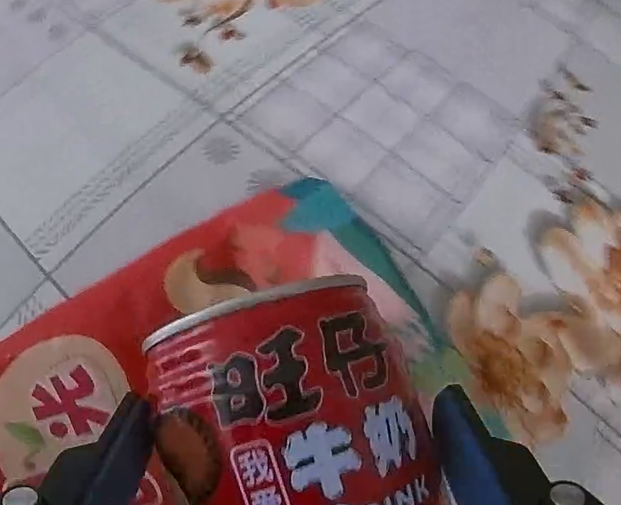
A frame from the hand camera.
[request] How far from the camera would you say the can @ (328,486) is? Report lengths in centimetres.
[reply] It's roughly 8.5 cm from the lens.
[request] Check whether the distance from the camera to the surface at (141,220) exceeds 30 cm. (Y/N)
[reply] N
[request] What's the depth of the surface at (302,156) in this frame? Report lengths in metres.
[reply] Around 0.201 m.
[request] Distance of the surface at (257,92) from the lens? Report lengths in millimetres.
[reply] 213 mm or so.
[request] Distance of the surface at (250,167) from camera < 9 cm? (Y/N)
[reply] N
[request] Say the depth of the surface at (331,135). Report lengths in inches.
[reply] It's 8.1 in away.
